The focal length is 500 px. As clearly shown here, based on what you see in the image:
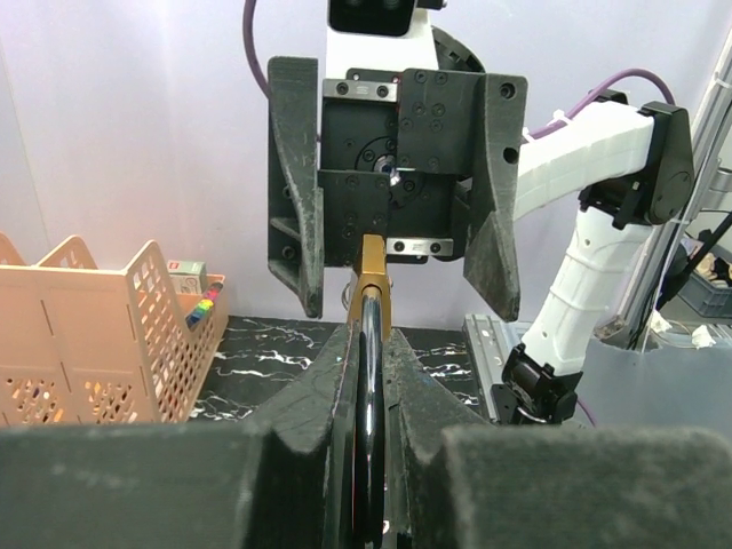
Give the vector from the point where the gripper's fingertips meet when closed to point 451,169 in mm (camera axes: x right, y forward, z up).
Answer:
(42, 102, 72)

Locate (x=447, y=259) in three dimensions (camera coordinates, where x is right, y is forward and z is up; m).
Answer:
(0.046, 0.276, 0.009)

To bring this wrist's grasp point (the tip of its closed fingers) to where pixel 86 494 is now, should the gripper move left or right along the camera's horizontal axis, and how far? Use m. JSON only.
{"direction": "left", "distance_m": 0.019}

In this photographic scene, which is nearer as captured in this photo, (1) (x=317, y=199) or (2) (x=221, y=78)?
(1) (x=317, y=199)

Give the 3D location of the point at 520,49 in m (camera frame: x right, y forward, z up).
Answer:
(0.219, 0.691, 0.317)

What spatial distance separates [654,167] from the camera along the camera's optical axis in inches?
17.52

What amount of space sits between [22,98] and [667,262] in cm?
104.7

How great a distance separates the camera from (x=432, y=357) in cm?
80.5

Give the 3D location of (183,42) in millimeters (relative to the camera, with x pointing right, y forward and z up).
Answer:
(-256, 700, 326)

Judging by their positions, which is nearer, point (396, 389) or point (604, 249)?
point (396, 389)

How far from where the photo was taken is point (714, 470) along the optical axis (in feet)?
0.103

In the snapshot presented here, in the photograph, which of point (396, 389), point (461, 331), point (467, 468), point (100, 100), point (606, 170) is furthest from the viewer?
point (461, 331)

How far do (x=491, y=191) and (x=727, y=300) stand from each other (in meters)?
2.733

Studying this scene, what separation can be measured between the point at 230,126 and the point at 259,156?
0.059m

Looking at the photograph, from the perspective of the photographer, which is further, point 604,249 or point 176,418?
point 176,418

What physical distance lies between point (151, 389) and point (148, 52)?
1.571 ft

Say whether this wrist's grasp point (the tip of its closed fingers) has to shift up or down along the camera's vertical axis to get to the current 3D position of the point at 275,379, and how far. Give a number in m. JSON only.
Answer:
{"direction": "down", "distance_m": 0.138}

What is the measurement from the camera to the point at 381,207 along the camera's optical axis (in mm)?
252

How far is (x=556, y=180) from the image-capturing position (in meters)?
0.410

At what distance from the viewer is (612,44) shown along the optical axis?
0.683m

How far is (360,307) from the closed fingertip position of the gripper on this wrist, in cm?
1.6

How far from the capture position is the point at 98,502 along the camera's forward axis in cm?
3.1

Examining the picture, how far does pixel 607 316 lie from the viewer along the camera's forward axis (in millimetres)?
896

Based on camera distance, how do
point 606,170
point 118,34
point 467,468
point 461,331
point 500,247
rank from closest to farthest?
point 467,468
point 500,247
point 606,170
point 118,34
point 461,331

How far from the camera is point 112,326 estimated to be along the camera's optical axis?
18.98 inches

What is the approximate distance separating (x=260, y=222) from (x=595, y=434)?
32.21 inches

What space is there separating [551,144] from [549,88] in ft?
1.208
